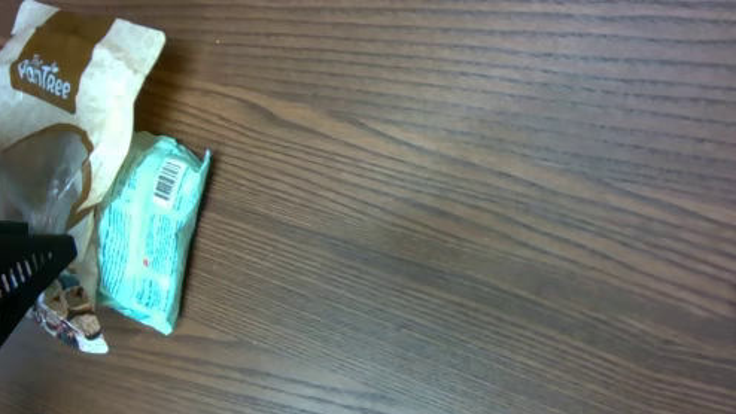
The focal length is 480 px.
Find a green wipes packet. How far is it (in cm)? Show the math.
Pixel: (149, 207)
Endpoints: (128, 315), (165, 137)
Apparent size = √((165 - 128)² + (315 - 137)²) = 182 px
Real size ≈ 12.5 cm
Distance from the camera = focal length × real size / apparent size = 480 × 12.5 / 182 = 33.0 cm
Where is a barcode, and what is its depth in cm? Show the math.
Pixel: (173, 169)
Endpoints: (160, 200), (176, 161)
Apparent size = √((176 - 160)² + (200 - 161)²) = 42 px
Real size ≈ 2.6 cm
Distance from the camera = focal length × real size / apparent size = 480 × 2.6 / 42 = 29.7 cm
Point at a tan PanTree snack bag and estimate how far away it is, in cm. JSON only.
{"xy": [76, 58], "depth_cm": 29.7}
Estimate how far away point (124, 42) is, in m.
0.293
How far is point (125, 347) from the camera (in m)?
0.376
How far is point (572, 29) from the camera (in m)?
0.243
